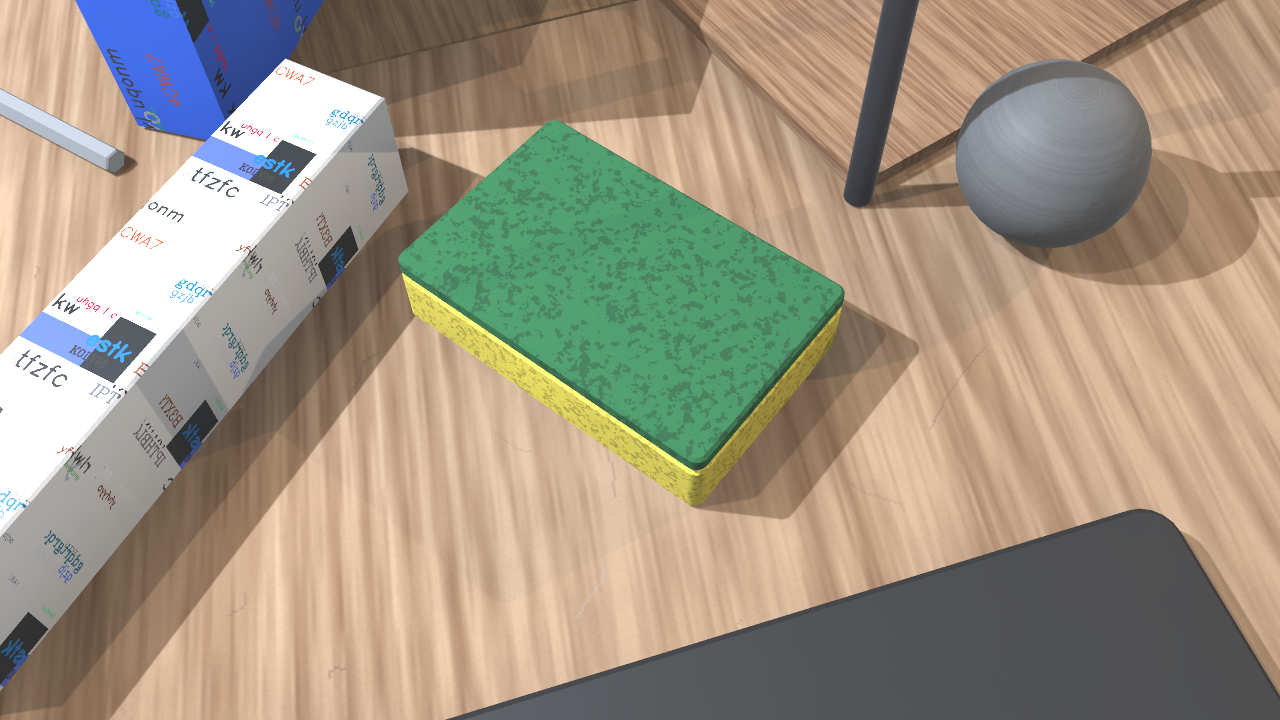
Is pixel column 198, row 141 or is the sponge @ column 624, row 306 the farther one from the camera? Pixel column 198, row 141.
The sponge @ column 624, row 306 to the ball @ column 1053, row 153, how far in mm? 129 mm.
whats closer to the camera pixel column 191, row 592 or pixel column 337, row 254 Pixel column 191, row 592.
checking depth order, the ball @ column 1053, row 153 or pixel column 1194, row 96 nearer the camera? The ball @ column 1053, row 153.
